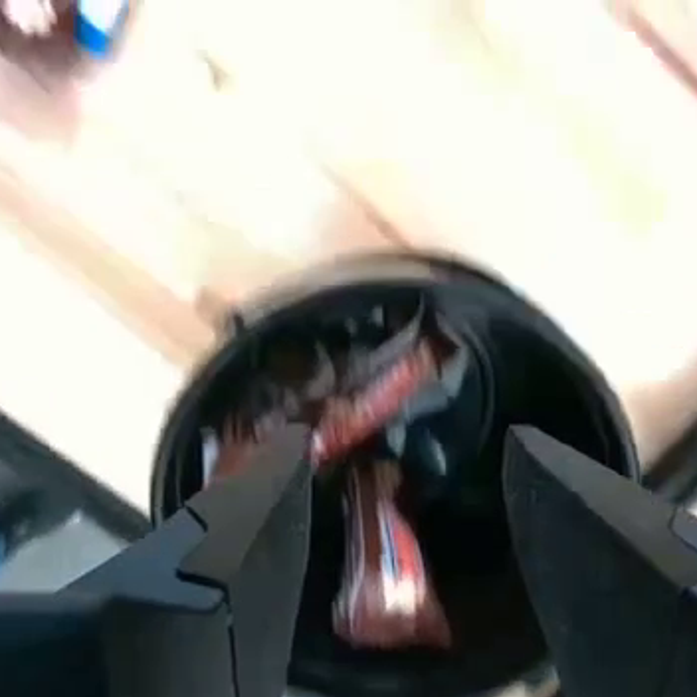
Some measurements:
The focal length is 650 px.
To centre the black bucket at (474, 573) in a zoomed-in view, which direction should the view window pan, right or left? right
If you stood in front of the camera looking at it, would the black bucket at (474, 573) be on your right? no
